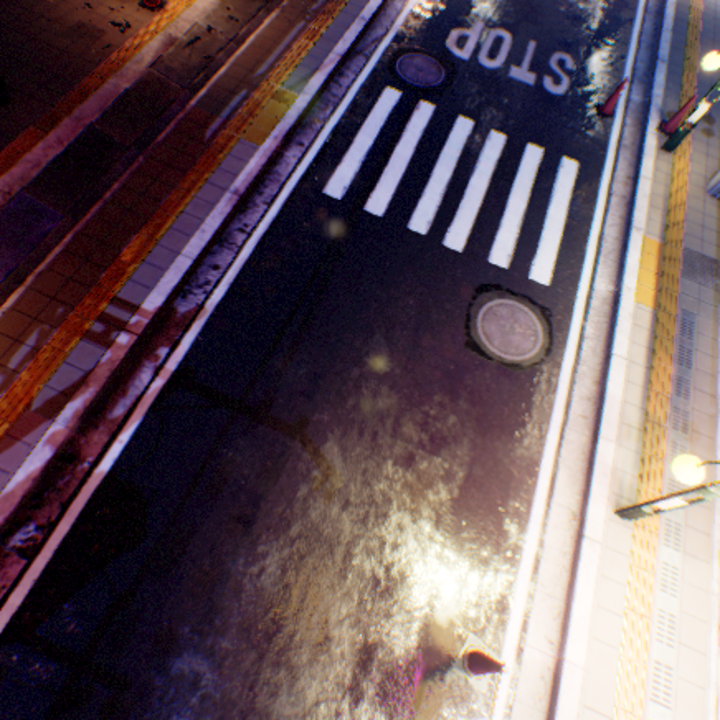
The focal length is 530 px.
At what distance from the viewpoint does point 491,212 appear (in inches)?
358

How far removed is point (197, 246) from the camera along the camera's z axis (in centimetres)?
766

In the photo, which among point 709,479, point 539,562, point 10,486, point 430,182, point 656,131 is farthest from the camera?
point 656,131

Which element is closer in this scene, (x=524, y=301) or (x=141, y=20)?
(x=524, y=301)

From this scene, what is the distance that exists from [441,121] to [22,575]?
9.55m

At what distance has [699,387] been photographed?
26.3ft

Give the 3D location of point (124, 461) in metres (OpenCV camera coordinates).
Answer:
(-2.85, 1.19, 6.55)

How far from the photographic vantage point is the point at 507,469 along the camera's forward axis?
726cm

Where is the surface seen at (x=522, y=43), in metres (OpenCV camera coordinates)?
(3.71, -7.24, 11.36)

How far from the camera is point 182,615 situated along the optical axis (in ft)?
19.8

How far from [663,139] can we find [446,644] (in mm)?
10103

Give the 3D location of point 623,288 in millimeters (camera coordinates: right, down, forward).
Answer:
(4308, -1207, 8570)

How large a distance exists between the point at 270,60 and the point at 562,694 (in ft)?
35.0

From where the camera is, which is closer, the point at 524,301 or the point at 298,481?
the point at 298,481

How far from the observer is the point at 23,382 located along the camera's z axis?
6.52 metres

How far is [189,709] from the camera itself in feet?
18.8

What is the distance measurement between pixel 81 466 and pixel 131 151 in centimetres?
489

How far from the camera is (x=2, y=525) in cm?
592

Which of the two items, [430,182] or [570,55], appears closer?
[430,182]

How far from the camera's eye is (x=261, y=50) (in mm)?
9647

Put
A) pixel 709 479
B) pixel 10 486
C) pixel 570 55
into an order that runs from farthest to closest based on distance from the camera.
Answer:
pixel 570 55
pixel 709 479
pixel 10 486

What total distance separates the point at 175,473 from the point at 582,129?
9.89 metres

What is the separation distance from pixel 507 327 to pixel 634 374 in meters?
1.95
